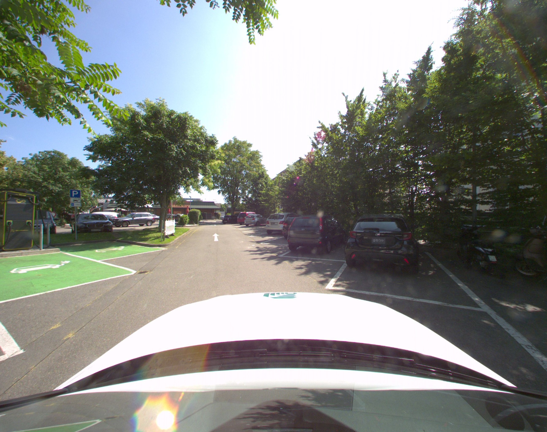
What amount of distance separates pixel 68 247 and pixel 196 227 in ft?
48.7

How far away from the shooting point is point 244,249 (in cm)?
889

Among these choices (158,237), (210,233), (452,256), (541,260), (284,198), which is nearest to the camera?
(541,260)

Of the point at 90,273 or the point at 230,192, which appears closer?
the point at 90,273

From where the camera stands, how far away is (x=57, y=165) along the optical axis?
2210 cm

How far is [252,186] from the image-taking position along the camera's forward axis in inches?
1464

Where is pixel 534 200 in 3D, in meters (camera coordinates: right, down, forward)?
(6.22, -0.34, 4.94)

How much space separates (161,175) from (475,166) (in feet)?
48.1

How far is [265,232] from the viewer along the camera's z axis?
16454mm

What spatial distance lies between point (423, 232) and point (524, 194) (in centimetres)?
284

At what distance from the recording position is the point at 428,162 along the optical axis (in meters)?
5.35

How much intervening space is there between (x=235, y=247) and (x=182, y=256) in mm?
2392

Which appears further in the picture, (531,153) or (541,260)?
(531,153)

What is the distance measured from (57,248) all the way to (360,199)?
46.0 ft

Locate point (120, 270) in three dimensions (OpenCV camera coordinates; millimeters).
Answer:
(-4646, 1628, 6057)

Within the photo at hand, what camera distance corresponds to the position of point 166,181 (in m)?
14.5

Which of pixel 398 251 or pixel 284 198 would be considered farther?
pixel 284 198

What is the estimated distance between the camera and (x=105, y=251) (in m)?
9.12

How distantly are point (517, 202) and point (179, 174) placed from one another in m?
14.6

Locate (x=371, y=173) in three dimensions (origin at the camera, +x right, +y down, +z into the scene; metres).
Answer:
(4.40, -1.92, 9.58)

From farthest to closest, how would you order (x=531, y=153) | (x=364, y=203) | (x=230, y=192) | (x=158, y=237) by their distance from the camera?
(x=230, y=192), (x=158, y=237), (x=364, y=203), (x=531, y=153)

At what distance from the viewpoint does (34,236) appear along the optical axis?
8.21 m

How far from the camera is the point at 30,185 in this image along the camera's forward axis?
20126mm
